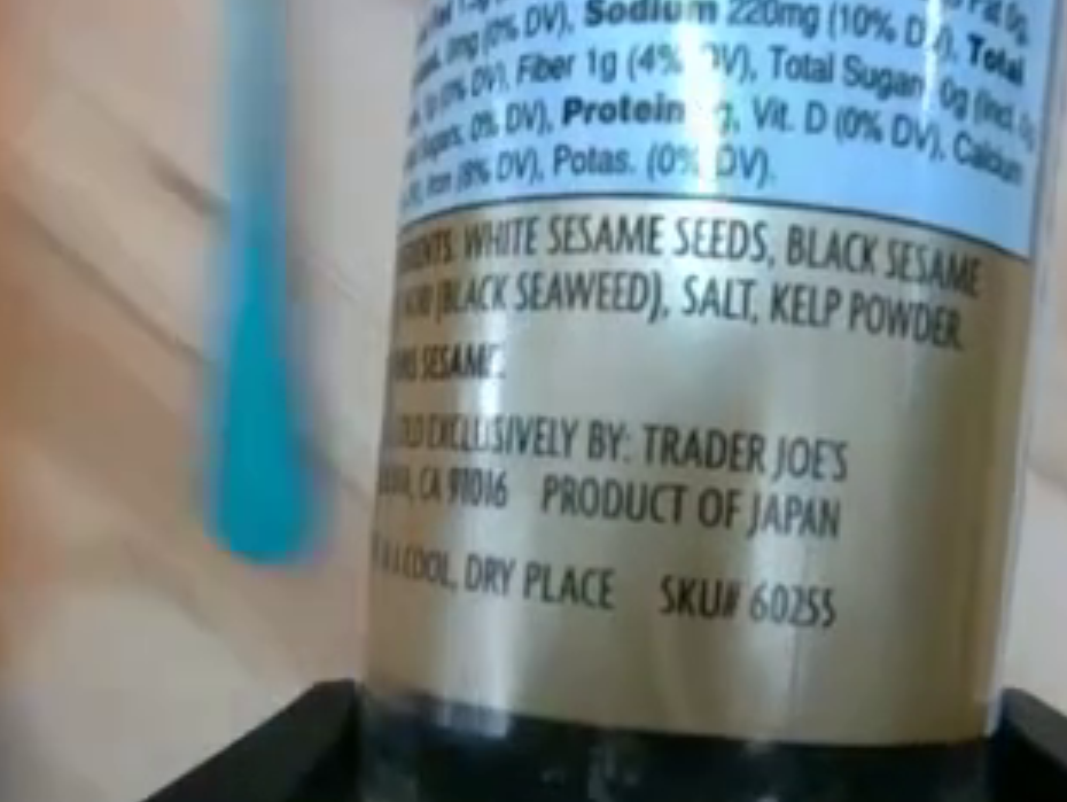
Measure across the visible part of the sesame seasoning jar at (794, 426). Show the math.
Actual size ≈ 5.2 cm
Opposite edges: (386, 392), (1021, 446)
Size in pixels = √((1021 − 386)² + (446 − 392)²) = 637 px
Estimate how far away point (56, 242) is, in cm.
22.1
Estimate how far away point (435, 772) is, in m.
0.087
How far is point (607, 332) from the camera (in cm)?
8.2
